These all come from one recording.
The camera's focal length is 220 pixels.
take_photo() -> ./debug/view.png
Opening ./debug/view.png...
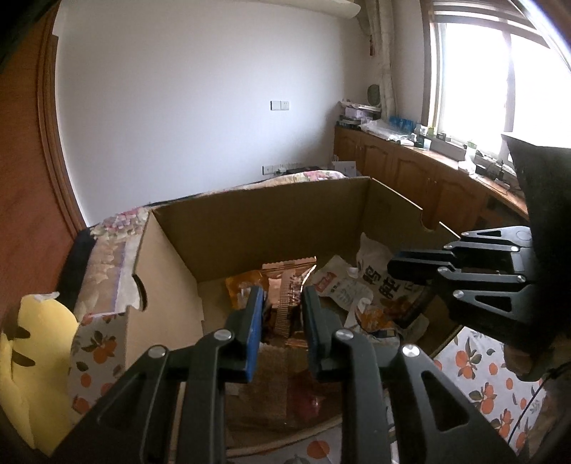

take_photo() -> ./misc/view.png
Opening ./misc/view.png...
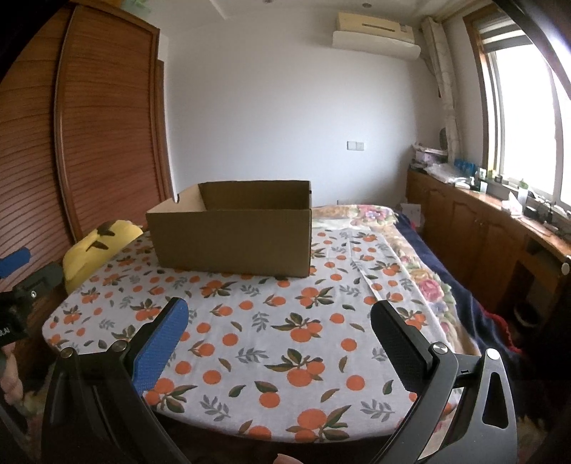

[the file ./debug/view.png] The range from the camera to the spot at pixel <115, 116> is 1.12 m.
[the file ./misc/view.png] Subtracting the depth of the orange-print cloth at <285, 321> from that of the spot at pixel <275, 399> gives -0.11 m.
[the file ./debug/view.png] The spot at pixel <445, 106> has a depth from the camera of 1.23 m.
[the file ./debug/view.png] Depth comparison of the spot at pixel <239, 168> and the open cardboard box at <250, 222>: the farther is the spot at pixel <239, 168>.
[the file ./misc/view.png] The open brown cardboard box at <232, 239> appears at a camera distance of 0.36 m.
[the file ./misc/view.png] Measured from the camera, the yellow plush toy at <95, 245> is 0.59 m away.
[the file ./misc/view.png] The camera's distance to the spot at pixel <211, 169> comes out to 2.16 m.
